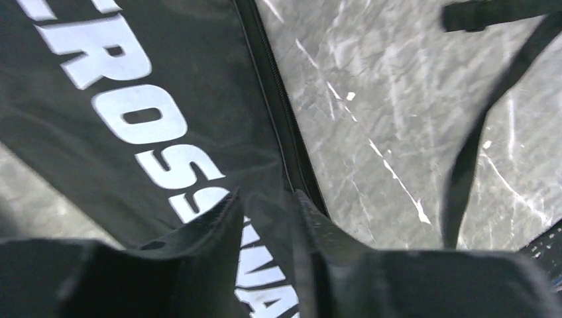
Question: Along the approach direction, how far is the strap at (469,16) past the fingertips, in cm?
Answer: around 15.1 centimetres

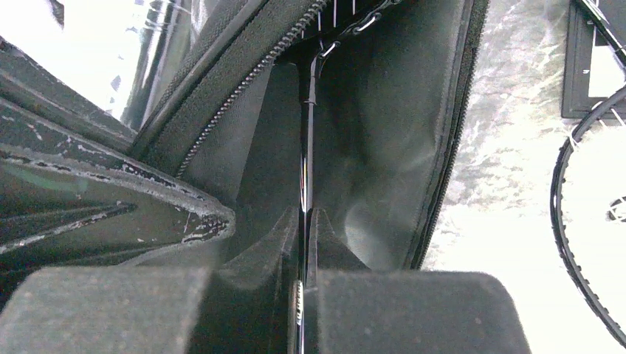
Question: Along the approach direction, how far is the thin black racket at (587,191) past the fingertips, in cm?
Answer: around 6.4 centimetres

